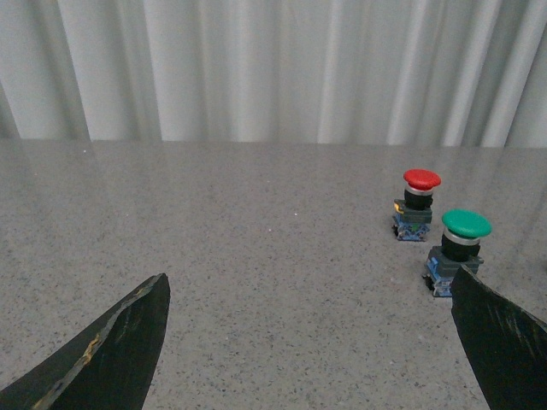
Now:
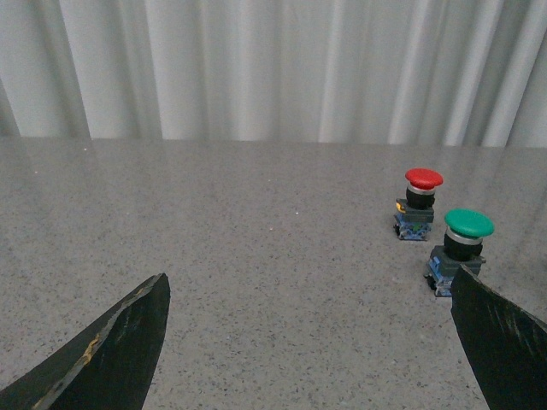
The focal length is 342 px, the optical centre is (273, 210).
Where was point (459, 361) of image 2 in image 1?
[457, 361]
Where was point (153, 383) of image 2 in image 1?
[152, 384]
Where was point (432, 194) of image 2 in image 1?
[430, 194]
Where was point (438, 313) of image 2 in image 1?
[435, 314]
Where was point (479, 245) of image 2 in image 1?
[476, 246]
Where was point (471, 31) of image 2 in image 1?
[469, 31]
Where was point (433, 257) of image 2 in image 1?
[431, 258]
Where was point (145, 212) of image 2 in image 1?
[144, 213]
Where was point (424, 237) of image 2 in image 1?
[422, 238]
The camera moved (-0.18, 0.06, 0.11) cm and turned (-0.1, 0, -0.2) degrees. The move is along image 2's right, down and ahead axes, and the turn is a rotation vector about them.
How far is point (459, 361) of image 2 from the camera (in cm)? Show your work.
Match in image 1: (457, 361)
Lens distortion: small
With the camera's turn undone = (457, 361) rotated by (0.1, 0, 0.2) degrees = (456, 361)
Parallax in x = 456 - 459 = -3 px, too small to triangulate
Estimated depth ≈ 25.0 cm
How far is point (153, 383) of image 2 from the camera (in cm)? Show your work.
Match in image 1: (152, 384)
Lens distortion: small
With the camera's turn undone = (152, 384) rotated by (0.1, 0, 0.2) degrees = (152, 383)
Parallax in x = 152 - 153 = -1 px, too small to triangulate
Estimated depth ≈ 23.3 cm
